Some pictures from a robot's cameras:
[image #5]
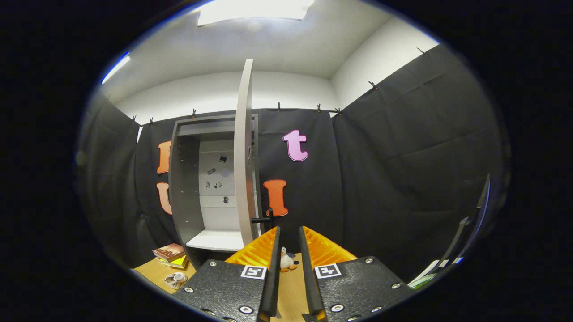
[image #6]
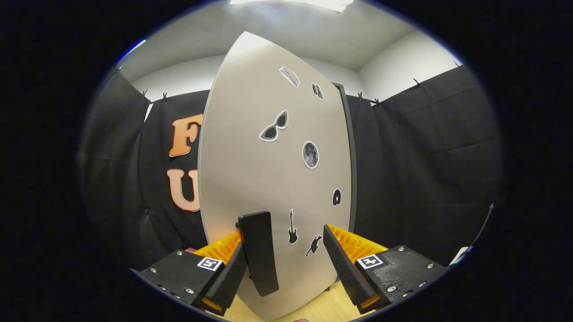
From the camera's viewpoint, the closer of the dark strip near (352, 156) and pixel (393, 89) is the dark strip near (352, 156).
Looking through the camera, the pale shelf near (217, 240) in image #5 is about 0.537 m away.
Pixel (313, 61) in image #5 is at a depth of 1.416 m.
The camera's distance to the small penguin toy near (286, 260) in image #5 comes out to 0.642 m.
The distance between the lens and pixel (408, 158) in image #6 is 0.764 m.
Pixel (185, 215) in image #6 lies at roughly 0.695 m from the camera.
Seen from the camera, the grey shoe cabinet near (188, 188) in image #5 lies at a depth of 0.578 m.
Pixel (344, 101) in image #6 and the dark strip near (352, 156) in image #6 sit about 0.182 m from each other.
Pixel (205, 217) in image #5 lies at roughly 0.684 m from the camera.
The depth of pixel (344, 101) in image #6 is 0.358 m.
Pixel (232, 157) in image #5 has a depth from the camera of 0.792 m.
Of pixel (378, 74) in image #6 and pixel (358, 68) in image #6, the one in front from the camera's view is pixel (378, 74) in image #6.
